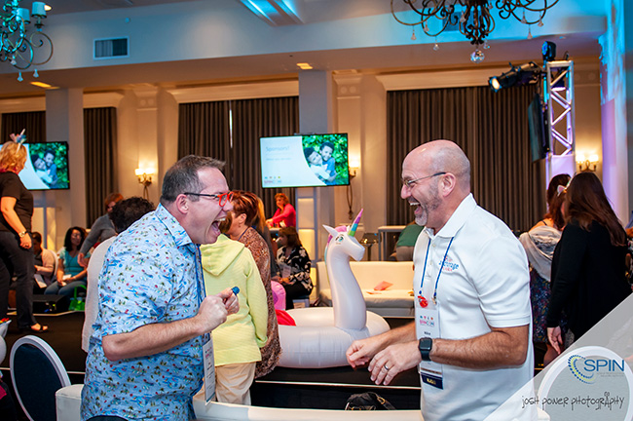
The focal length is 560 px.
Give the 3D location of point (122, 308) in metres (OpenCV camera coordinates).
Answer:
(-0.52, 0.26, 1.50)

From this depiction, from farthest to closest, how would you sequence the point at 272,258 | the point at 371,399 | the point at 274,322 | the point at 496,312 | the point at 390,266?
1. the point at 390,266
2. the point at 272,258
3. the point at 274,322
4. the point at 371,399
5. the point at 496,312

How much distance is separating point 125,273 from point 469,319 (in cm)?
96

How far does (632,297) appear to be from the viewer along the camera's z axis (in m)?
2.92

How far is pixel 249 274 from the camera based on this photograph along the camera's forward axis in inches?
110

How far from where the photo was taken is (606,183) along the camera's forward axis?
7832mm

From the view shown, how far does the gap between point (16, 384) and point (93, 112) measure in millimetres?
10726

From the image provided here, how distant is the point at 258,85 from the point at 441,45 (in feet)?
15.9

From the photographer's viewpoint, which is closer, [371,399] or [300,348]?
[371,399]

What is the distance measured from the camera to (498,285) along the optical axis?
4.88 ft

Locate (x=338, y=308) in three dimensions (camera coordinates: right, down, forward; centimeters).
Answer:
(16, 71, 409)

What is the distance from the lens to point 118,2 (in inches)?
296

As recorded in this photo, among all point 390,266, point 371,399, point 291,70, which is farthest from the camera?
point 291,70

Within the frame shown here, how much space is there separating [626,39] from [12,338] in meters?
6.53

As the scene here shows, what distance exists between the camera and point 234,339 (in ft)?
8.91

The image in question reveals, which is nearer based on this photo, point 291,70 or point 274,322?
point 274,322

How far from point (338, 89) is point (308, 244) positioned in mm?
3639

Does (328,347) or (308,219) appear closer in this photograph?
(328,347)

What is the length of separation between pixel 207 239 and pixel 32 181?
8.75 meters

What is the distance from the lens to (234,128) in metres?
11.6

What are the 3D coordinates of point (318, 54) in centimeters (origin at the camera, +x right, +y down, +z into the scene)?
(3, -218, 789)

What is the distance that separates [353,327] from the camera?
4055 millimetres

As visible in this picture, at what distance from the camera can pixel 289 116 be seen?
11.3 m
